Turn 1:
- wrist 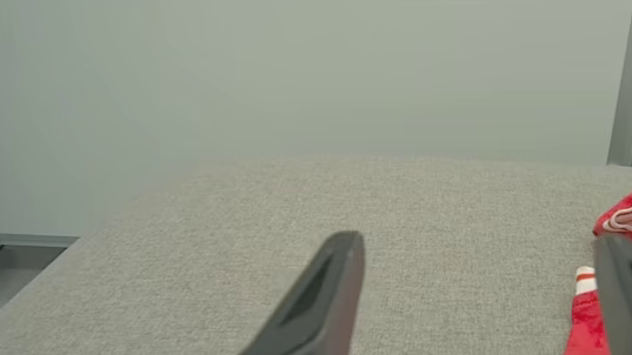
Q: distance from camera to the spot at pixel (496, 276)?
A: 32.2 cm
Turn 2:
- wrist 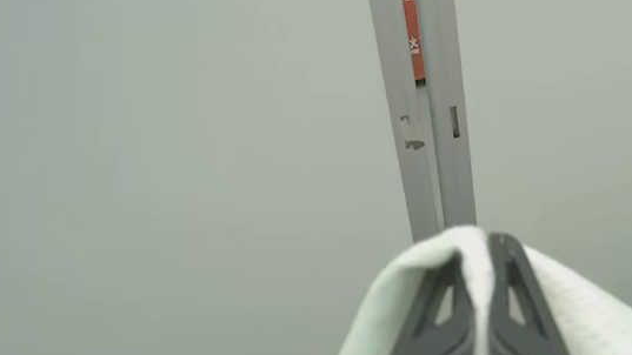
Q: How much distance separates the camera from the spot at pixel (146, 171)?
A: 57.7 cm
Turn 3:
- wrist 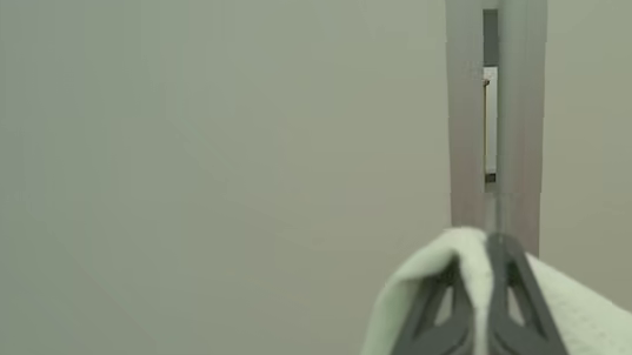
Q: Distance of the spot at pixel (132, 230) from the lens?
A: 44.1 cm
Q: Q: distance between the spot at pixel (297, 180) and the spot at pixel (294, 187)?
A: 0.6 cm
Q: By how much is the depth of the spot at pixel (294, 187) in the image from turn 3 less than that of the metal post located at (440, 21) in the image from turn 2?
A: 12.3 cm
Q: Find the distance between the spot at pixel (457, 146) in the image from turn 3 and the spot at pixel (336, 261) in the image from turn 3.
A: 13.2 cm
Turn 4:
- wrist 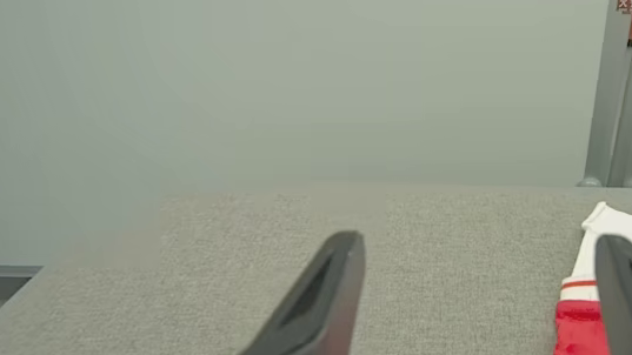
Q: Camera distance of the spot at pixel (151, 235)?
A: 45.7 cm
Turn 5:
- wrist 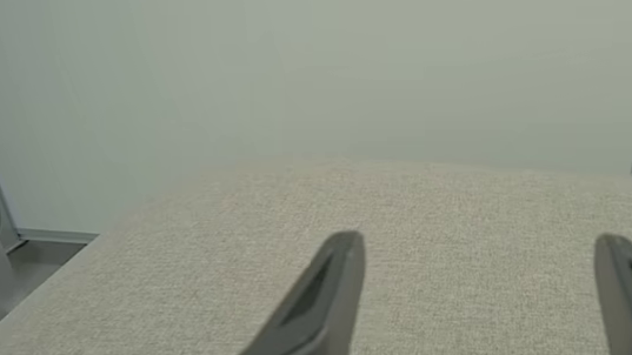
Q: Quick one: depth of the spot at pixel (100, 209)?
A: 99.7 cm
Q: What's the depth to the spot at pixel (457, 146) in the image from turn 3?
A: 44.5 cm
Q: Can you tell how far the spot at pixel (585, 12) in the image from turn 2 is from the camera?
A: 57.5 cm
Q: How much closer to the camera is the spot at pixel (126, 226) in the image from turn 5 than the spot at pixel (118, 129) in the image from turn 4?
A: 39.2 cm
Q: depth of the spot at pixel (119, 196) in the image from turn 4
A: 90.3 cm
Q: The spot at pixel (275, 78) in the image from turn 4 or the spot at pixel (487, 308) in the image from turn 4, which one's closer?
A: The spot at pixel (487, 308) in the image from turn 4
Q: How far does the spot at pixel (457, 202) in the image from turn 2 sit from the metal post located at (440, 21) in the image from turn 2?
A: 19.7 cm
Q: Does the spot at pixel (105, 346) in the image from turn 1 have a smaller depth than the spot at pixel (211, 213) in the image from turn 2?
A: Yes
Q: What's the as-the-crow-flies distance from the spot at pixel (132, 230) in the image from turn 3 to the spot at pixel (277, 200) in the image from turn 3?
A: 10.0 cm
